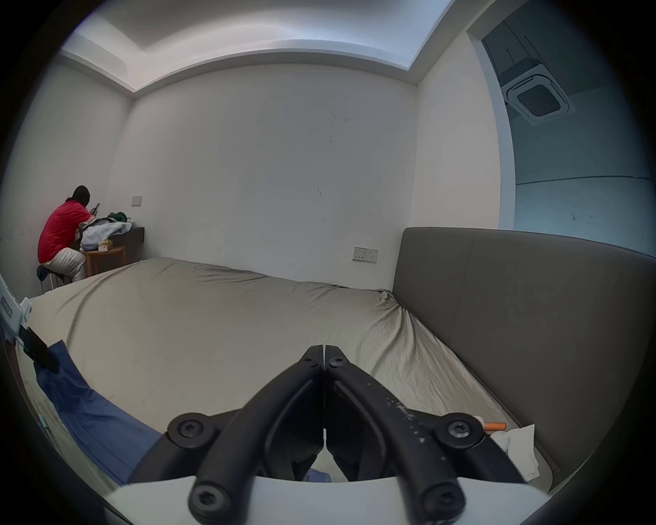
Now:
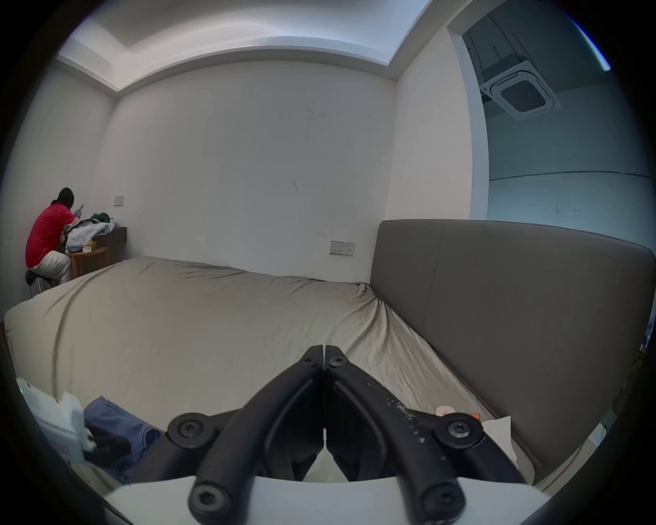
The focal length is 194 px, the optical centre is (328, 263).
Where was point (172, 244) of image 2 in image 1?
[191, 246]
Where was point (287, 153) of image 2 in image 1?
[311, 157]
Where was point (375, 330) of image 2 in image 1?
[402, 340]
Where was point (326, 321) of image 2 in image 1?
[353, 329]
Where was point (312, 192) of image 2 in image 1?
[336, 197]
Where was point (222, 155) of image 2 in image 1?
[244, 158]
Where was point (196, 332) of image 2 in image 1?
[220, 339]
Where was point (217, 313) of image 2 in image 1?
[240, 319]
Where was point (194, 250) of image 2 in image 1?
[214, 253]
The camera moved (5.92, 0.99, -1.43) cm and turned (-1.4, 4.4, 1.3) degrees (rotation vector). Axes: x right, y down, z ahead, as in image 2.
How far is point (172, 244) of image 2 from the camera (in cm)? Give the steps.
Match in image 1: (191, 246)
Lens distortion: too large to triangulate
Estimated depth ≈ 123.5 cm
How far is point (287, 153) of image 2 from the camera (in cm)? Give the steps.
Match in image 1: (311, 157)
Lens distortion: too large to triangulate
Estimated depth ≈ 123.0 cm
